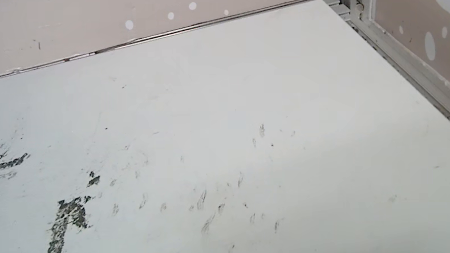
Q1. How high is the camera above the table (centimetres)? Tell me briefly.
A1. The camera is at 20.5 cm.

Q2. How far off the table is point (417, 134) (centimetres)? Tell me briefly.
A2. Its height is 0.0 cm.

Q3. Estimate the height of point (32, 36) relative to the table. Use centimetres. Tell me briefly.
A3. Its height is 1.5 cm.

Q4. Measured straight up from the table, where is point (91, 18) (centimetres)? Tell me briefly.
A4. It's 1.9 cm up.

